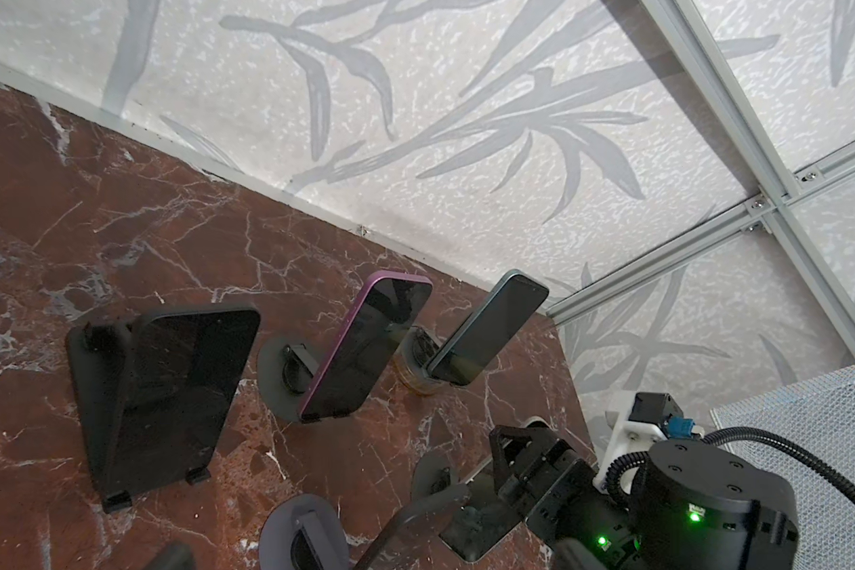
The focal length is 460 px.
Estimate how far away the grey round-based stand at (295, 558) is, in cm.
39.9
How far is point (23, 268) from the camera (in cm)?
33.7
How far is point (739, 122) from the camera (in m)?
0.530
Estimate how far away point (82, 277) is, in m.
0.362
